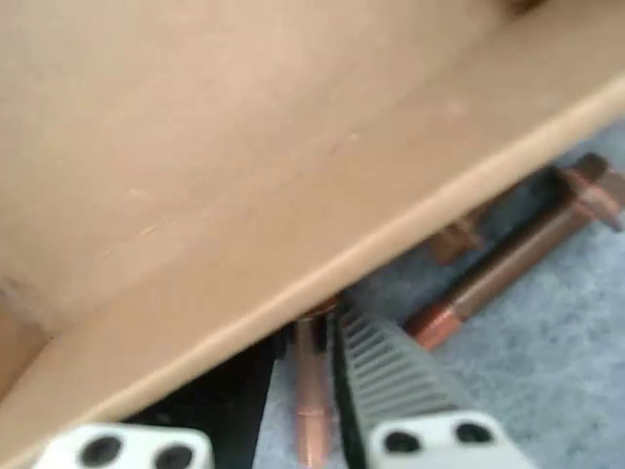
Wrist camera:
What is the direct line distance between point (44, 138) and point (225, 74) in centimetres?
approx. 4.4 cm
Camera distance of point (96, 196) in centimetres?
approx. 10.7 cm
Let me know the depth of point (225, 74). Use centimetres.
approx. 9.6 cm
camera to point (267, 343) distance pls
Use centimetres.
approx. 11.3 cm
